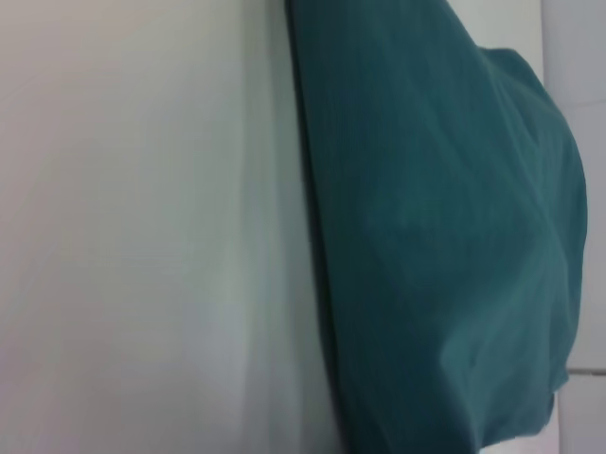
the spot at (563, 402) depth estimate - 27 inches.
the spot at (590, 34) depth (from camera) - 33 inches.
range to the spot at (490, 19) - 20 inches.
